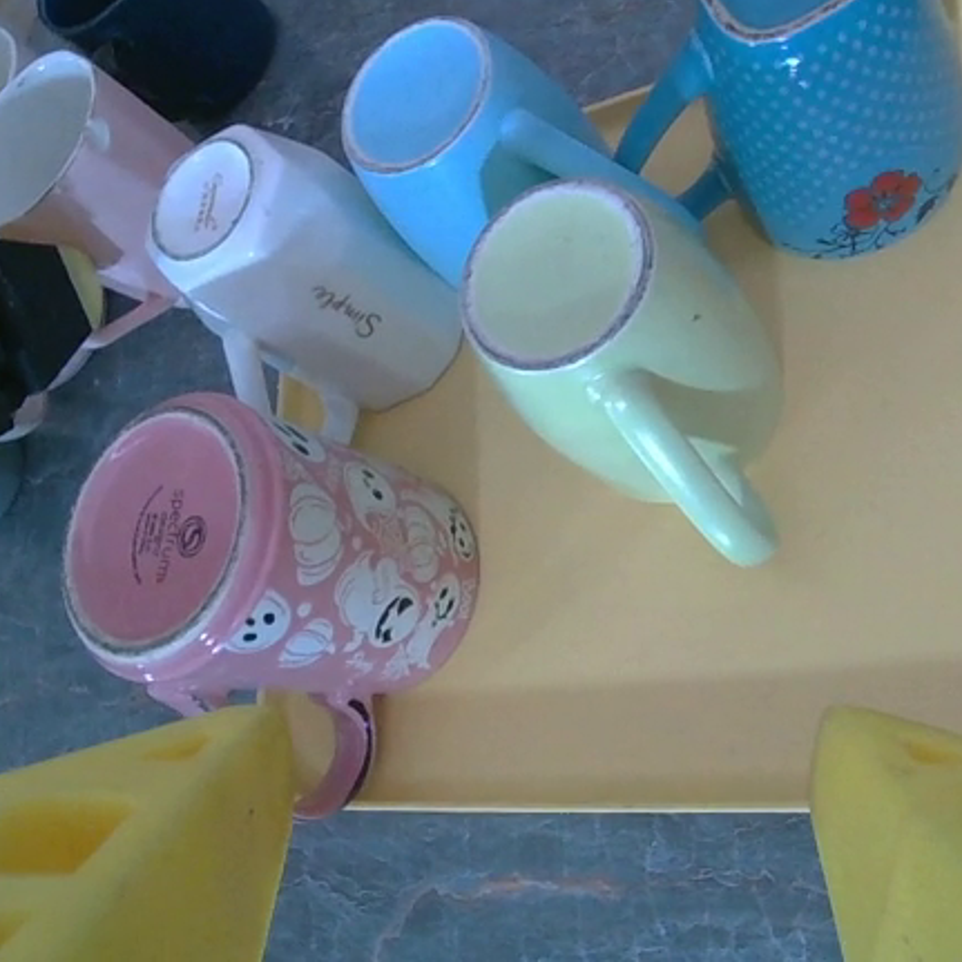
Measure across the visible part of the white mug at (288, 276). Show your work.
True span ≈ 12.1 cm
Edges: (186, 158), (396, 402)
Span in the image = √((396 − 186)² + (402 − 158)²) = 322 px
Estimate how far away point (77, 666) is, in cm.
41.8
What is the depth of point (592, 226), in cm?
23.4
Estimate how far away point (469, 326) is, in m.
0.241
